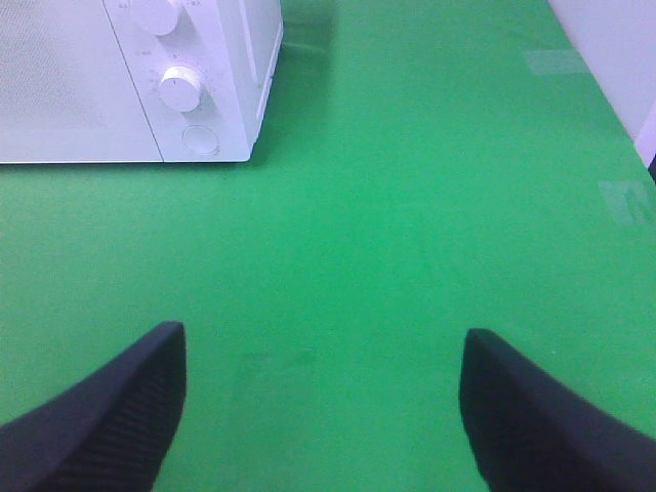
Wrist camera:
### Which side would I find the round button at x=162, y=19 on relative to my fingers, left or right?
Looks like left.

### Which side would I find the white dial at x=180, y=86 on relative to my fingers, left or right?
Looks like left.

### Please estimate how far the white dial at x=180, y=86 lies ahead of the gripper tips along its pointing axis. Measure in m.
0.36 m more.

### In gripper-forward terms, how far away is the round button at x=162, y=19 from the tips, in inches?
Approx. 13 in.

